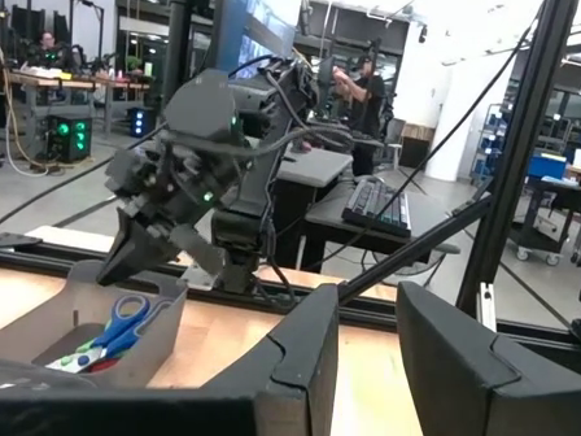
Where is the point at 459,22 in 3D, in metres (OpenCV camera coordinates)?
(2.028, -2.338, 4.868)

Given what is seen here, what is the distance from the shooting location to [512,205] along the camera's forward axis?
22.23 inches

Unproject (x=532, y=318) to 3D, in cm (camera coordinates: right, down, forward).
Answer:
(157.8, 65.6, 259.8)

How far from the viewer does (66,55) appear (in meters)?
4.607

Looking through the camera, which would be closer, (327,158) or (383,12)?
(327,158)

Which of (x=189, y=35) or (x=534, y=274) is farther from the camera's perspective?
(x=534, y=274)

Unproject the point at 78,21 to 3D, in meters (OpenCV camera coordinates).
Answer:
(-2.317, -2.159, 4.802)

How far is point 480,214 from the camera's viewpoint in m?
0.578

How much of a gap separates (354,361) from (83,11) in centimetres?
547.1

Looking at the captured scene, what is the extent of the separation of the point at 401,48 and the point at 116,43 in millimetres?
3403

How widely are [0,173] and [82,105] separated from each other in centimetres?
122.9

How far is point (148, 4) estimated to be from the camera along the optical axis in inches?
199.09

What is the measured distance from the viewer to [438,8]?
4.891 m

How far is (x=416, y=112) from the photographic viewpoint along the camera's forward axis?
17.277 ft

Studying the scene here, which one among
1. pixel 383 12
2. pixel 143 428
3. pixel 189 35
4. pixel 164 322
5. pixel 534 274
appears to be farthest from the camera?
pixel 383 12

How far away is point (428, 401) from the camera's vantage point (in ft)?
0.263

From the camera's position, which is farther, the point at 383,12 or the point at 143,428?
the point at 383,12

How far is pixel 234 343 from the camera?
0.546m

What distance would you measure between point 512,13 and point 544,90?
5.213 metres

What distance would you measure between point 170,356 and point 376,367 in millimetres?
258

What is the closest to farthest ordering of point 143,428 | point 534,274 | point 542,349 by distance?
point 143,428, point 542,349, point 534,274

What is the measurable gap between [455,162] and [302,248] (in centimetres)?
478.5

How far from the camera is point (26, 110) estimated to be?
4.106 metres
